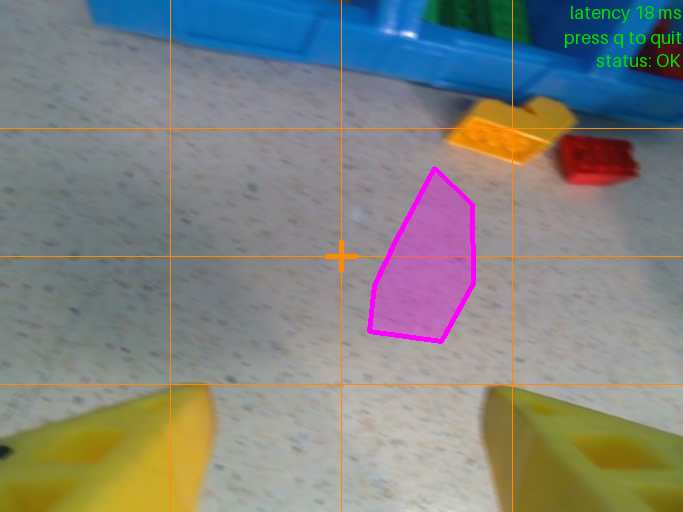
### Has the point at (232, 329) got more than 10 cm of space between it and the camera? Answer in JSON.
{"answer": true}

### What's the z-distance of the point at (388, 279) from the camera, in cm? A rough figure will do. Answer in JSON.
{"answer_cm": 25}

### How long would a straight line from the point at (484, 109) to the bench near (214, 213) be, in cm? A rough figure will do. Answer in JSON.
{"answer_cm": 18}

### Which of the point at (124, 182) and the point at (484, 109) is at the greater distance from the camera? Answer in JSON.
{"answer": "point at (484, 109)"}

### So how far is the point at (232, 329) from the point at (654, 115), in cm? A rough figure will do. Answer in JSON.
{"answer_cm": 35}

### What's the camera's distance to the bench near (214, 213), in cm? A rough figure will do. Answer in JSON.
{"answer_cm": 23}

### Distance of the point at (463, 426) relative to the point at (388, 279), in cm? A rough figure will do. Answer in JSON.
{"answer_cm": 10}

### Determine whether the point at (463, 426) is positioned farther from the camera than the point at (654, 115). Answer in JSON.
{"answer": false}

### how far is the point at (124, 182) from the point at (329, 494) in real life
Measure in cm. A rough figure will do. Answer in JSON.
{"answer_cm": 19}

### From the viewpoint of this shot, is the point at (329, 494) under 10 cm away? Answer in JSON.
{"answer": false}

